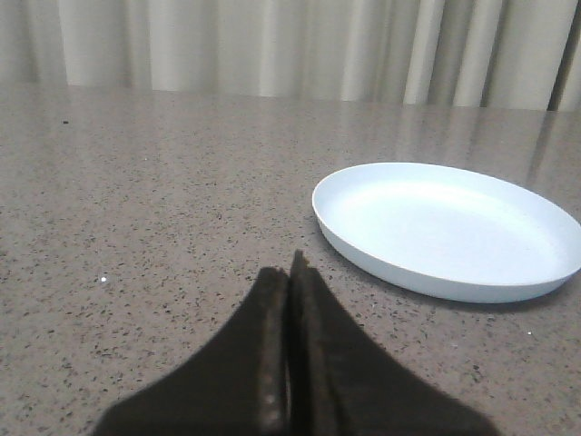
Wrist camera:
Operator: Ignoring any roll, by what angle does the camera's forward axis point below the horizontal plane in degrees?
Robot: 27 deg
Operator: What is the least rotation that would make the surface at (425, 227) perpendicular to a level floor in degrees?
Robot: 89 deg
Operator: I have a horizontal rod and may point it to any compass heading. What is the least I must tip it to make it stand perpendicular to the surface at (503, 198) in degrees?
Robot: 42 deg
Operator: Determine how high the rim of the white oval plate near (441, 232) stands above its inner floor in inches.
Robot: 0.7 in
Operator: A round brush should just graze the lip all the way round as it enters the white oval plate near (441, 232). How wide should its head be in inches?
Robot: 7.0 in
